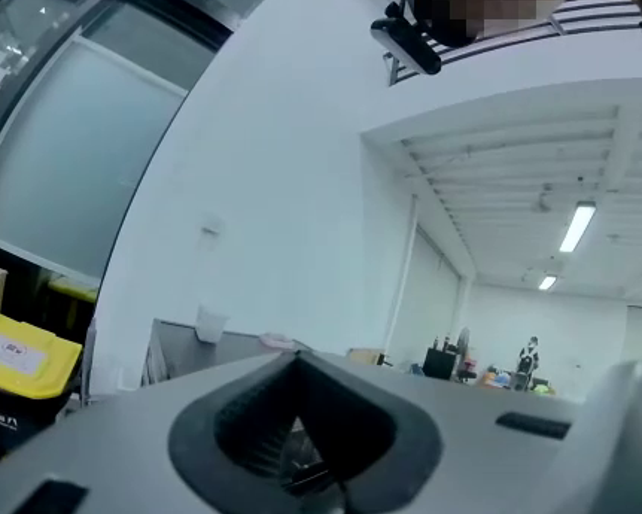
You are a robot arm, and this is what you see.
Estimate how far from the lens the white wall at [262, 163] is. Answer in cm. 109.1 centimeters.
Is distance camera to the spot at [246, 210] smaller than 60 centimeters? No.
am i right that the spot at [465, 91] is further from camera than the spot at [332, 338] No.
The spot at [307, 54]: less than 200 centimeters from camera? Yes.
